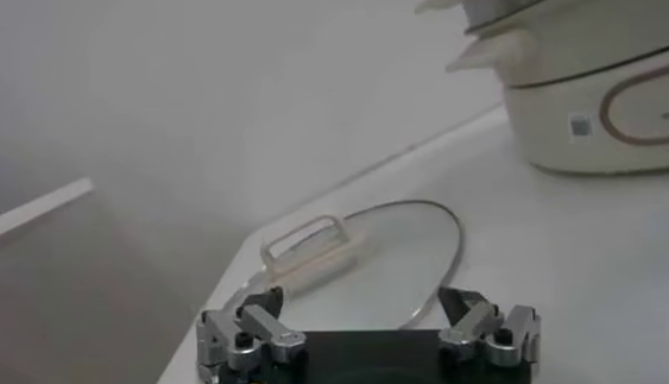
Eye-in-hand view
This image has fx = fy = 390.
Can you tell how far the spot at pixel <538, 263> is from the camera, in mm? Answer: 262 mm
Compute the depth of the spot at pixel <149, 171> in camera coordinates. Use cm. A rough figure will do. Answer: 72 cm
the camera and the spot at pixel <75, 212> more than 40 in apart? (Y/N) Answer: N
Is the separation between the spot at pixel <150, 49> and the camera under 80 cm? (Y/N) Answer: Y
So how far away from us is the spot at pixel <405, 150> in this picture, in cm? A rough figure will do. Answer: 69 cm
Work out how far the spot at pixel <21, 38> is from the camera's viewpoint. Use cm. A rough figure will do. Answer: 65 cm
